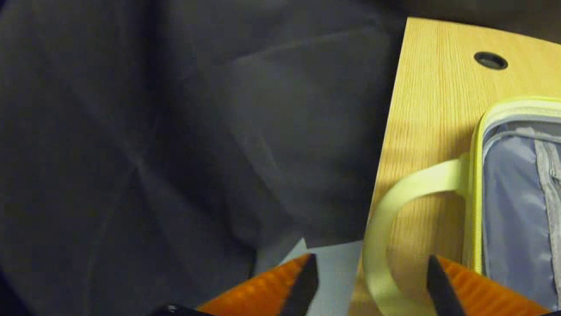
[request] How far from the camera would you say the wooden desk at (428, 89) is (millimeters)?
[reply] 317
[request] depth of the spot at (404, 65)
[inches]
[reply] 13.9
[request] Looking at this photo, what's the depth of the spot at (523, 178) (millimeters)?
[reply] 158
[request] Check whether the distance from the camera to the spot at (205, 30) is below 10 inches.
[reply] no
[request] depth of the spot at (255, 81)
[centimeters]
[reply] 50.8
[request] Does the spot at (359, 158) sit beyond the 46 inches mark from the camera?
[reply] no
